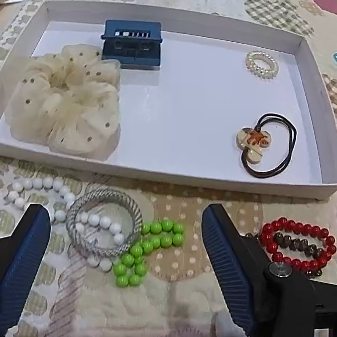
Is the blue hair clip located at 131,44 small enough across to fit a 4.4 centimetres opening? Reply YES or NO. NO.
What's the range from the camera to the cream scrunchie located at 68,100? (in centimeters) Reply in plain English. From the lens, the cream scrunchie located at 68,100 is about 27.1 centimetres away.
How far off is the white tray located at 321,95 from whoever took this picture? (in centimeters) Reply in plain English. The distance from the camera to the white tray located at 321,95 is 28.6 centimetres.
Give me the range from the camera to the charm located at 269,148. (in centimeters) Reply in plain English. From the viewpoint of this photo, the charm located at 269,148 is 27.5 centimetres away.
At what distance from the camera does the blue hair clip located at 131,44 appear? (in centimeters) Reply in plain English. Along the camera's viewing axis, the blue hair clip located at 131,44 is 32.1 centimetres out.
